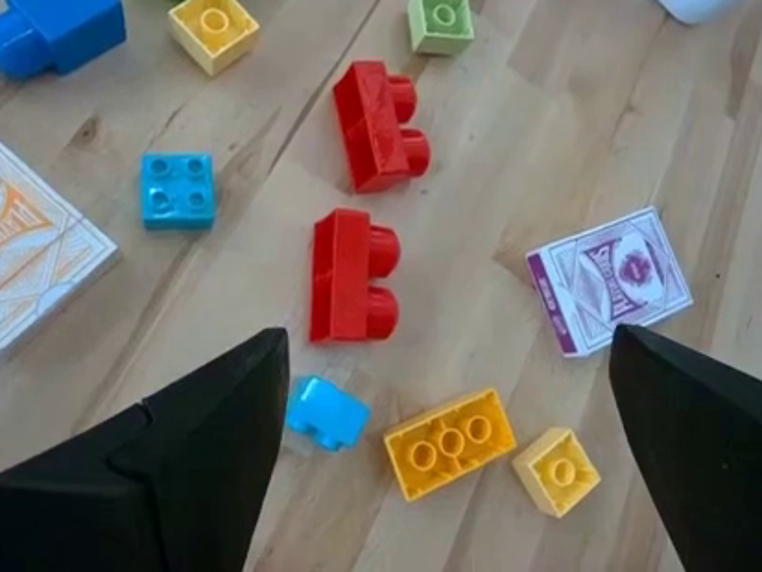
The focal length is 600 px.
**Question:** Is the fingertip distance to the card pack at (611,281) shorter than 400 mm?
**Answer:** yep

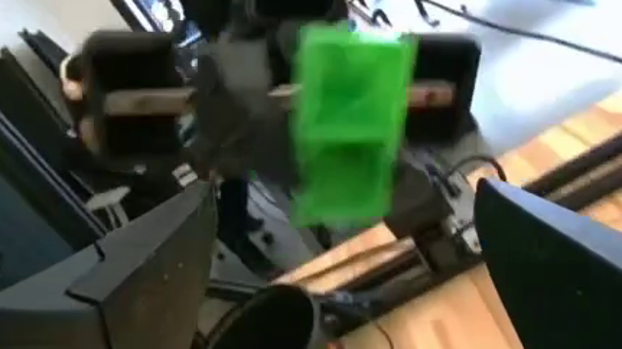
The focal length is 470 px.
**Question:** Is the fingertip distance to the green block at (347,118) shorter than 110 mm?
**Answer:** yep

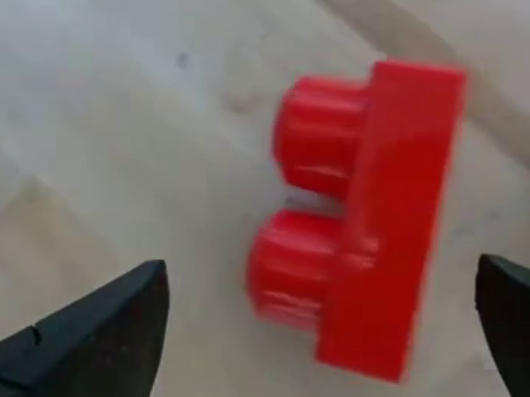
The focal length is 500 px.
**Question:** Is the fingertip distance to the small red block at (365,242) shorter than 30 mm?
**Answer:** yep

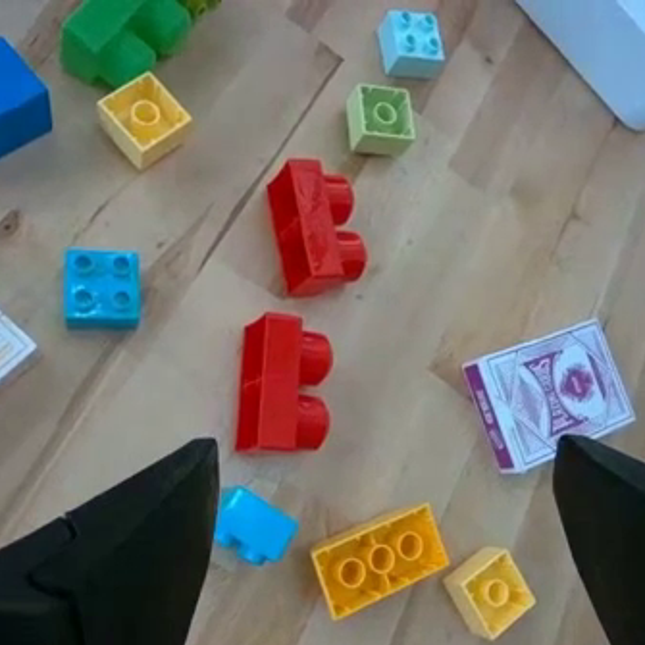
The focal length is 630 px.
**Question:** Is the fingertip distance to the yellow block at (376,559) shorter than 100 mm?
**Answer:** nope

